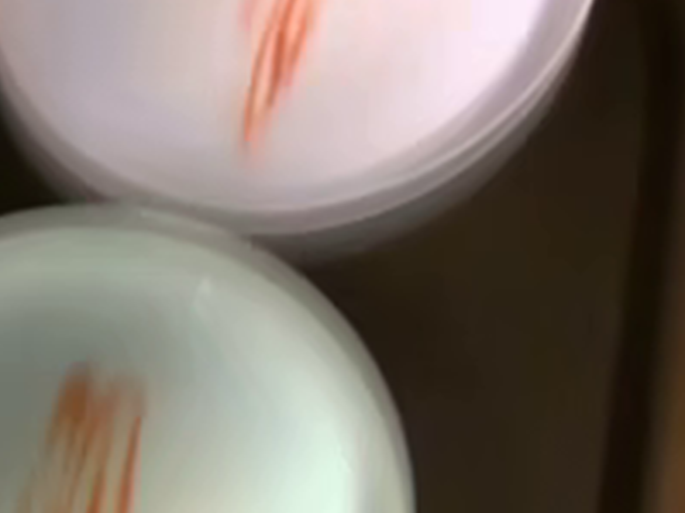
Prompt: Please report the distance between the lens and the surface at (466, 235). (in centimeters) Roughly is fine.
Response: 34 centimeters

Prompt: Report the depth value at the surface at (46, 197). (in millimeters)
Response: 358 millimeters

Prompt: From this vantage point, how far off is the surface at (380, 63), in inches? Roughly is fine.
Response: 14 inches

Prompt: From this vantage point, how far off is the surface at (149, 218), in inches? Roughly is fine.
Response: 14 inches

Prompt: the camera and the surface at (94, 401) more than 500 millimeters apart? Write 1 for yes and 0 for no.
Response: 0

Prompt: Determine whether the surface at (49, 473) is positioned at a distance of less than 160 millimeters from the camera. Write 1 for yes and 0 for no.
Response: 0

